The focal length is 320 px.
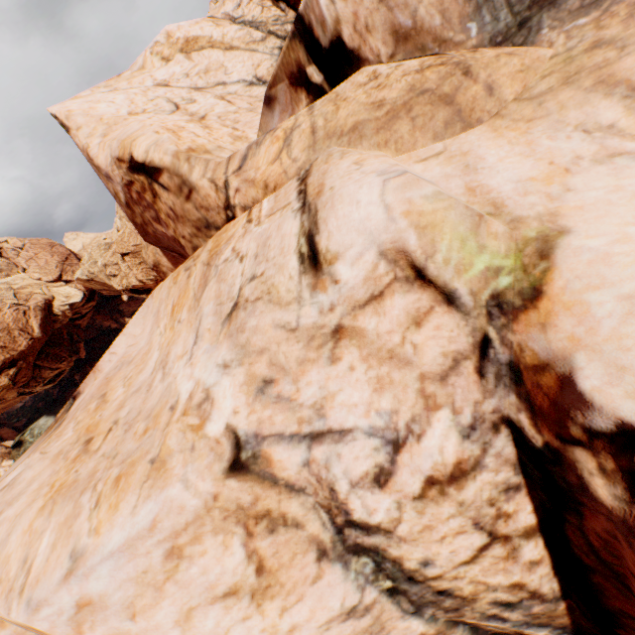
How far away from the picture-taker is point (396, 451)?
194 inches

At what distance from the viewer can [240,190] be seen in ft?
28.4

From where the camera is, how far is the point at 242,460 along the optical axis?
507 cm

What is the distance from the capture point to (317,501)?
520 centimetres

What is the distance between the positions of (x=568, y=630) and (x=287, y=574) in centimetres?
491

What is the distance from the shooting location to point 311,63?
27.2ft

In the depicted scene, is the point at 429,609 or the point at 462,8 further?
the point at 462,8

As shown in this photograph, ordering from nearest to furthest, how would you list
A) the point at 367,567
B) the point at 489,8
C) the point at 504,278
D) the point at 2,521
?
the point at 504,278 < the point at 367,567 < the point at 2,521 < the point at 489,8

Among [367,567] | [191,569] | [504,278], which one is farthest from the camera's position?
[367,567]

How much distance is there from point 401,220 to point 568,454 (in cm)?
366

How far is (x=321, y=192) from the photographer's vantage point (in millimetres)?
5828

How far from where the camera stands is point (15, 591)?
479 cm

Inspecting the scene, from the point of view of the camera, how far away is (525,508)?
4832 millimetres

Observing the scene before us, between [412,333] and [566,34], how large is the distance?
20.9ft

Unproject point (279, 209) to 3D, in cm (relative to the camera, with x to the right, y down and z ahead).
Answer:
(-84, -236, 695)

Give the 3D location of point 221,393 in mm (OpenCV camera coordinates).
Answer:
(-1654, 1311, 5484)

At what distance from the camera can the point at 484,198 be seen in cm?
513

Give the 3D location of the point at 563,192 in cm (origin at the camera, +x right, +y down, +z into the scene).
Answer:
(348, -176, 450)

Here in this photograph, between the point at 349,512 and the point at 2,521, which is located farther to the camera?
the point at 2,521

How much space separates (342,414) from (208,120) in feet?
43.9

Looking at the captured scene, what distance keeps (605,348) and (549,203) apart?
2.17 meters

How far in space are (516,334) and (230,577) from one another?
566 centimetres
